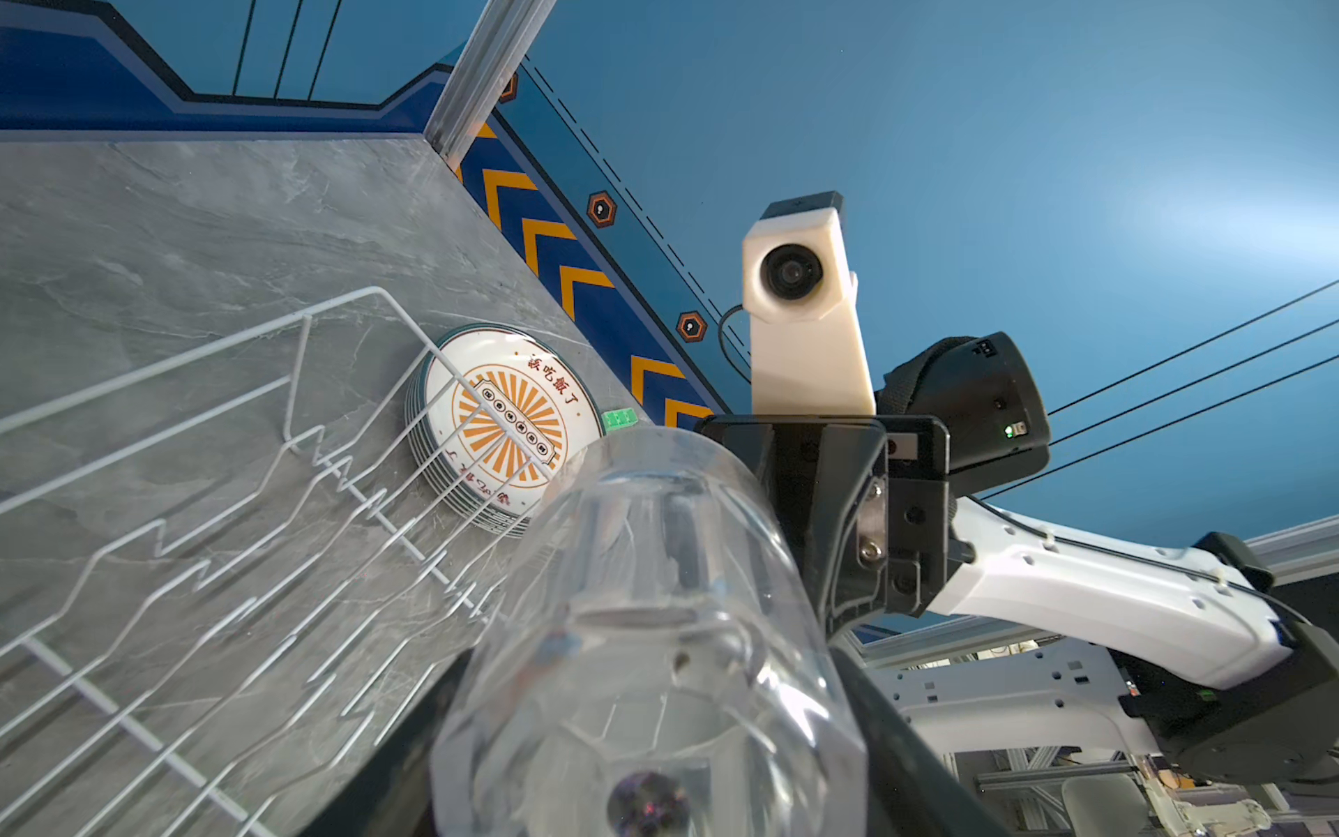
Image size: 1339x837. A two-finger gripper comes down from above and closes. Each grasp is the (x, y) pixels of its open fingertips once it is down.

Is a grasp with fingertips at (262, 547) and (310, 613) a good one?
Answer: No

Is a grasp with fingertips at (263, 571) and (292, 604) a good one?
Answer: Yes

